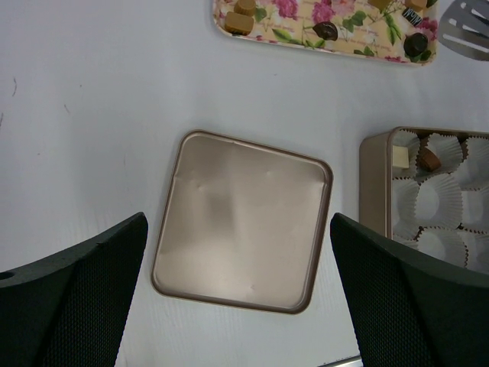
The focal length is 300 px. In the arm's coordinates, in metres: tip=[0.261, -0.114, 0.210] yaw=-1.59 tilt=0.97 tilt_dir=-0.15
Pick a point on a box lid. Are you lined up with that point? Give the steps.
Box lid: at (243, 222)
Spot straight below the gripper: (207, 215)
Error right in the picture ~ 0.041 m
Error up in the picture ~ -0.008 m
Picture right, in the arm's axes = (cos(yaw), sin(yaw)) = (cos(-1.59), sin(-1.59)) = (-0.019, -1.000)
Picture up, in the arm's axes = (-sin(yaw), cos(yaw)) = (1.000, -0.019)
Move = error right * picture right + error up * picture up = 0.041 * (-0.019, -1.000) + (-0.008) * (1.000, -0.019) = (-0.009, -0.041) m
Goal = tip + move = (0.261, -0.114) + (-0.009, -0.041) = (0.252, -0.155) m
Length of the move = sqrt((-0.009)**2 + (-0.041)**2) = 0.042 m
Lined up (within 0.02 m)? 0.042 >= 0.02, so no
